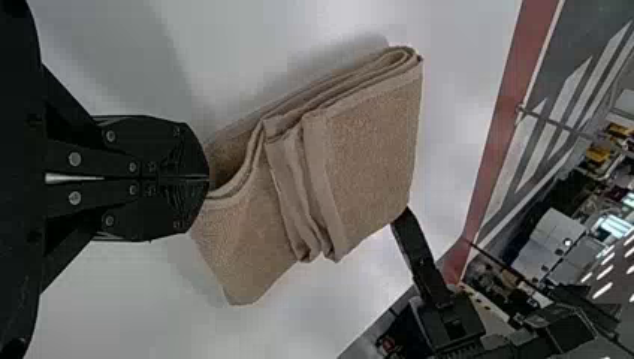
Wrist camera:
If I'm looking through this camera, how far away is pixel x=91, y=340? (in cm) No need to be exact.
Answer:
26 centimetres
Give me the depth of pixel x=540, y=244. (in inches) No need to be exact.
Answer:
304 inches
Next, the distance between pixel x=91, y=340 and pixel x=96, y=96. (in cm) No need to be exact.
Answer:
20 centimetres
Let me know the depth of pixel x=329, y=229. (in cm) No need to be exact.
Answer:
28 centimetres
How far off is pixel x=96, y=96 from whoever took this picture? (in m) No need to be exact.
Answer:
0.17 metres
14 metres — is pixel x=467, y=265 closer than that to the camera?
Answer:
yes
